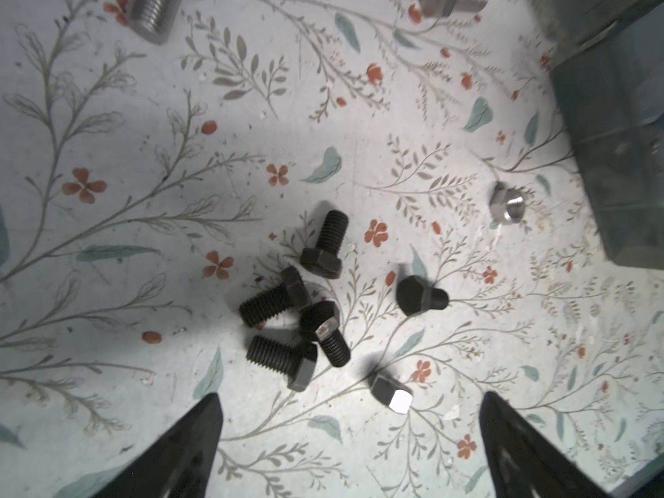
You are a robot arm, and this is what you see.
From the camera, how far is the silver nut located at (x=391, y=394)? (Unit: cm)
It's about 15.7 cm away.
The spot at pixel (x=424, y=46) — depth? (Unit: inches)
The spot at pixel (x=424, y=46) sits about 7.4 in away.
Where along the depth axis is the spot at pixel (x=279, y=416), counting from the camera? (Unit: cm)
The spot at pixel (x=279, y=416) sits about 15.9 cm away.
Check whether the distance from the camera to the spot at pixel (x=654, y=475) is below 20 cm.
No.
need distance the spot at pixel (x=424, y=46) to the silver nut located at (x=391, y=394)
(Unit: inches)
That's roughly 8.3 in.
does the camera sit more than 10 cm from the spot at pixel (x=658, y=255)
Yes.
